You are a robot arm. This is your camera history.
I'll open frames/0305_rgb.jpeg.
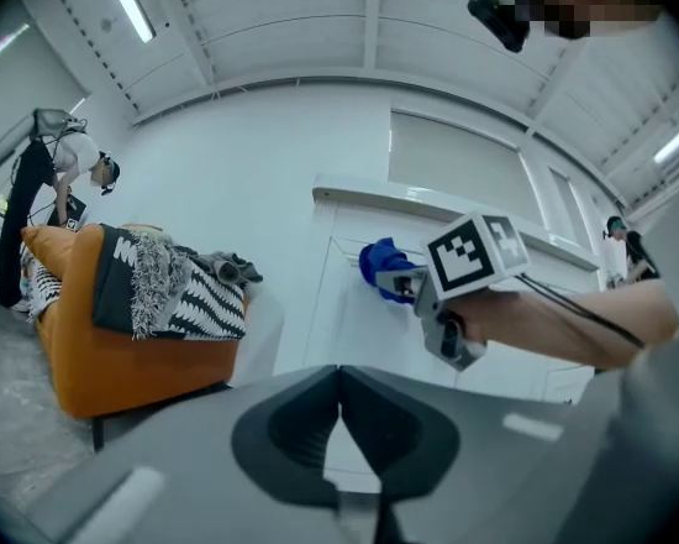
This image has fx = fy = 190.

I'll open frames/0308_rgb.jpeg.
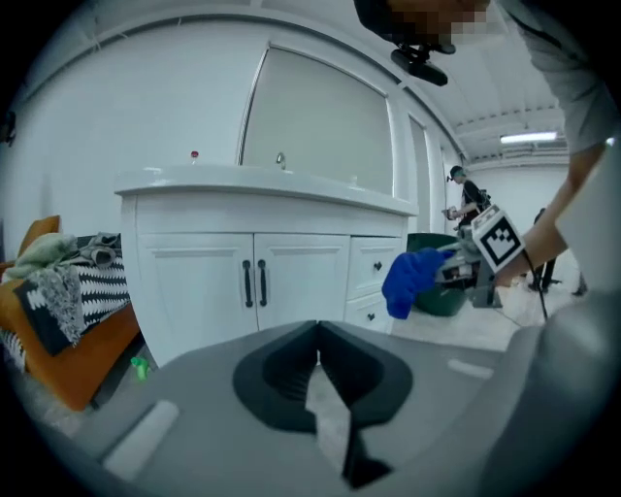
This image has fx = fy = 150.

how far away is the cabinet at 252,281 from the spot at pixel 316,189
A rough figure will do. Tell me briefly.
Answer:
About 0.28 m apart.
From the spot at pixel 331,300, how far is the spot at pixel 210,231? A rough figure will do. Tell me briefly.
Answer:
Looks like 0.40 m.
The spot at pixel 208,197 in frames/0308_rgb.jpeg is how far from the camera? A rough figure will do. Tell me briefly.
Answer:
About 0.28 m.
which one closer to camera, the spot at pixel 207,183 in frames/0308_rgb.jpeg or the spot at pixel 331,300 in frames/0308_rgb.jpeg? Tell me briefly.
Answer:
Closer: the spot at pixel 207,183 in frames/0308_rgb.jpeg
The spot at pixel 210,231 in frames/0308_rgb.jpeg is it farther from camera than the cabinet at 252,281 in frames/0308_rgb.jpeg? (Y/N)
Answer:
N
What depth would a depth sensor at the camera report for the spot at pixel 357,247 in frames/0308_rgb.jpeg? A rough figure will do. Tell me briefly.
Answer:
Close to 0.47 m.
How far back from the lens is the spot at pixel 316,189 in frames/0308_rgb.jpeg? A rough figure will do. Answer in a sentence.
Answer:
I'd say 0.35 m.
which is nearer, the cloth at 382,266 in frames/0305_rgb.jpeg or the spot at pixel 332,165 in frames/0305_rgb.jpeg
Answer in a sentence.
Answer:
It looks like the cloth at 382,266 in frames/0305_rgb.jpeg is nearer.
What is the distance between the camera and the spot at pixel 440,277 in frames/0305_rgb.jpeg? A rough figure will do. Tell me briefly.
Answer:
0.17 m, roughly.
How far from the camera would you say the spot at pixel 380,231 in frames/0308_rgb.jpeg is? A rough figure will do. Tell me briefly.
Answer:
Roughly 0.52 m.
